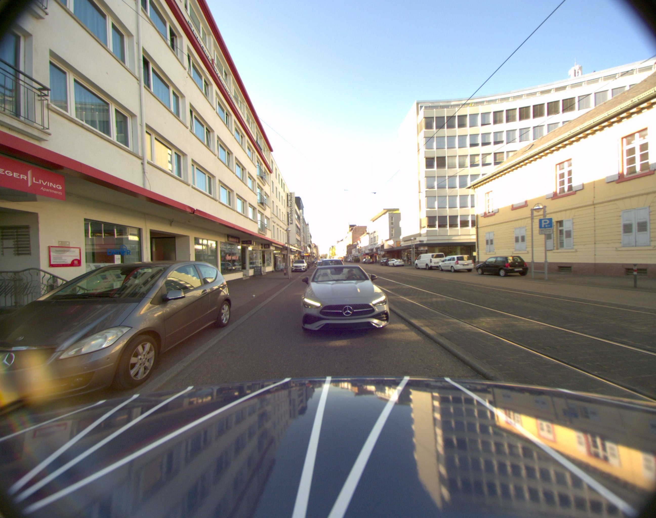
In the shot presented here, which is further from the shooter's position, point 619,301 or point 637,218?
point 637,218

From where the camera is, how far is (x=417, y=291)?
34.6 ft

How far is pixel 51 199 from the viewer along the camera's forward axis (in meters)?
4.36

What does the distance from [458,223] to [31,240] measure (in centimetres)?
4275

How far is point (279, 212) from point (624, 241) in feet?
109

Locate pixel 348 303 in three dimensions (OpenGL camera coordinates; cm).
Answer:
(37, -82, -447)

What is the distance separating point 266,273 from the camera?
26206mm

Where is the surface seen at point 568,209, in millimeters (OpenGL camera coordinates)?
(16005, 3451, -15390)

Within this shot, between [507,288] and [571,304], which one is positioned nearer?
[571,304]

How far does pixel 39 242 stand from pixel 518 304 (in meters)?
12.9

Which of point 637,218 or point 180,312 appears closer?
point 180,312

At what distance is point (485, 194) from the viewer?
23312mm

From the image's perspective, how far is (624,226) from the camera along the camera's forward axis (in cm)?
1269

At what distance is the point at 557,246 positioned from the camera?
16376 millimetres

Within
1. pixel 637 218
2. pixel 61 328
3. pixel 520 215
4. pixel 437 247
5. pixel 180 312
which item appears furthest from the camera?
pixel 437 247

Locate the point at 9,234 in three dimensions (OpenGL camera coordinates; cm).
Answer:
(-713, 59, -513)

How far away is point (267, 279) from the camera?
20.1m

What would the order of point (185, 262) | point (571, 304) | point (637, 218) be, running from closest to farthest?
point (571, 304) < point (185, 262) < point (637, 218)

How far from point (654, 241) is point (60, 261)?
77.4ft

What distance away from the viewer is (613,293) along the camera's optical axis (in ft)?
30.5

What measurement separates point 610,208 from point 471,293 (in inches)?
464

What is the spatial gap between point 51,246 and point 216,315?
4.48 m

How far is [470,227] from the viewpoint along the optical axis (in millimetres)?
36980
